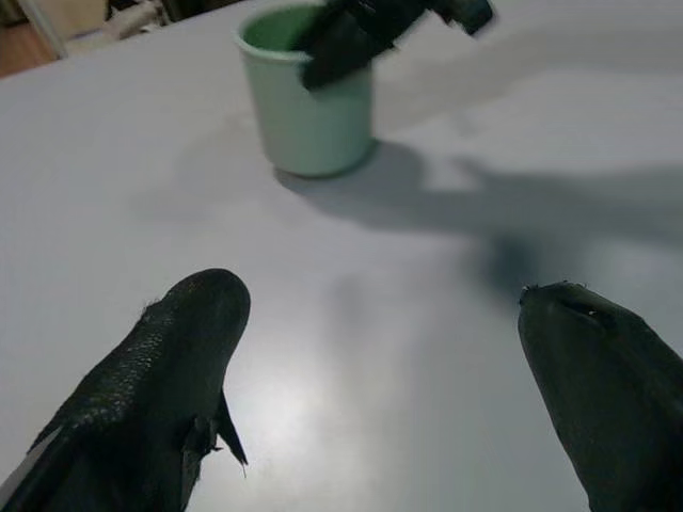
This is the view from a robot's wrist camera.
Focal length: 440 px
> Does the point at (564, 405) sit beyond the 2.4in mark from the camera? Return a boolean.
true
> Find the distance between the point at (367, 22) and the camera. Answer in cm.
about 19.8cm
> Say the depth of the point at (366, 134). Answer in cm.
about 28.8cm
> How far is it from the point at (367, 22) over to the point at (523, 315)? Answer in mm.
about 158mm
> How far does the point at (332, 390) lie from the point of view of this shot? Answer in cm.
about 19.4cm
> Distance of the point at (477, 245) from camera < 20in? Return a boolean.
true
